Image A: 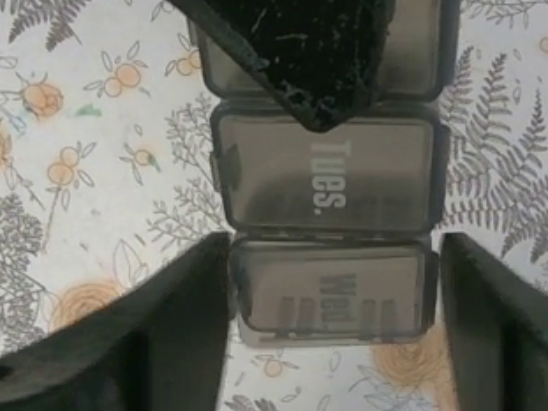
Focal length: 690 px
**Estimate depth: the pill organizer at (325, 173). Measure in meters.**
approximately 0.119 m

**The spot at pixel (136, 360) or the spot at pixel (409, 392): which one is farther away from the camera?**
the spot at pixel (409, 392)

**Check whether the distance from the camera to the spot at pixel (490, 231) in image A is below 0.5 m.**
yep

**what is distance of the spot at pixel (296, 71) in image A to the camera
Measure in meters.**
approximately 0.099 m

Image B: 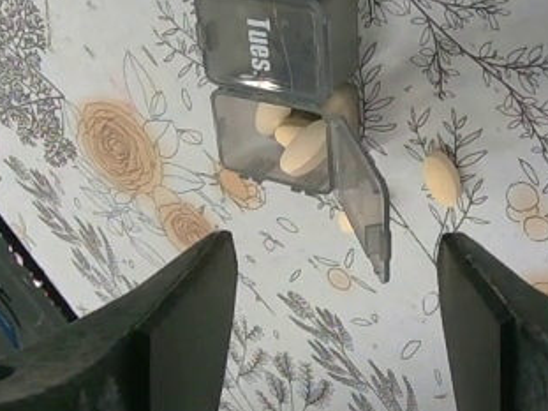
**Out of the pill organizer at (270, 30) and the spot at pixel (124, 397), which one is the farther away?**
the pill organizer at (270, 30)

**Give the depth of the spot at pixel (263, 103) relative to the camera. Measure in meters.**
approximately 0.198 m

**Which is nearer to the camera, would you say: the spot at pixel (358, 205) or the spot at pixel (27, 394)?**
the spot at pixel (27, 394)

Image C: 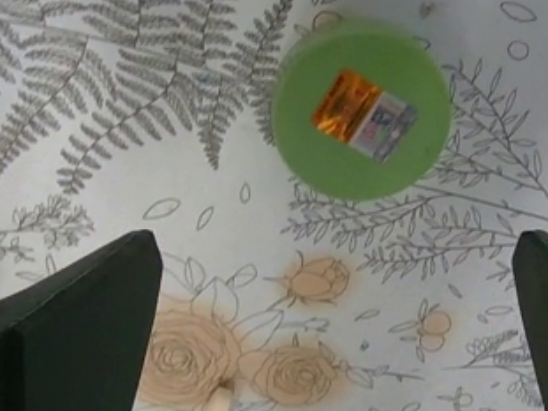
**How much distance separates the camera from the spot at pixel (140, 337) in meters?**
approximately 0.142 m

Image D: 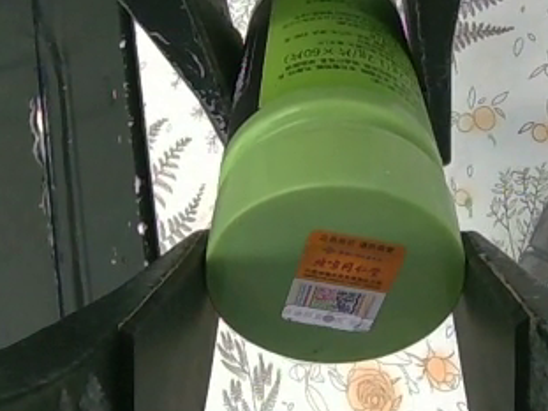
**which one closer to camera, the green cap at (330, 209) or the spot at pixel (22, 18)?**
the green cap at (330, 209)

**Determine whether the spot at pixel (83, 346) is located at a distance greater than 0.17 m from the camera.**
nope

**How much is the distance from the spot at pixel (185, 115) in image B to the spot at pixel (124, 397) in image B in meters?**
approximately 0.165 m

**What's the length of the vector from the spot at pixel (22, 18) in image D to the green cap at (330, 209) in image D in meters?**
approximately 0.393 m

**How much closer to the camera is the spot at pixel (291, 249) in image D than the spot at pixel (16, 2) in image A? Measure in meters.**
0.231 m

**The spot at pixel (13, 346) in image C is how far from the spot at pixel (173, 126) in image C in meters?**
approximately 0.121 m

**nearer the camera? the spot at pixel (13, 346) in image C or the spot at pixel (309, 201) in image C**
the spot at pixel (13, 346) in image C

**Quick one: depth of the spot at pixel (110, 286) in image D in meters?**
approximately 0.426 m

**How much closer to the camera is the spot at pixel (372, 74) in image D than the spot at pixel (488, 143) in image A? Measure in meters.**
0.233 m

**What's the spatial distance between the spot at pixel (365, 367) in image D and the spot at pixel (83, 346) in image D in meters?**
approximately 0.299 m

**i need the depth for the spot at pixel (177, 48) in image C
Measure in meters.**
approximately 0.196 m

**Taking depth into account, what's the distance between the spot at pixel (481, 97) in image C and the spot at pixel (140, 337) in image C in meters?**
approximately 0.122 m

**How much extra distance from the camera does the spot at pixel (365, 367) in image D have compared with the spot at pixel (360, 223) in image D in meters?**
approximately 0.251 m

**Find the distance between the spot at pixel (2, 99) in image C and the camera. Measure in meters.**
approximately 0.203 m

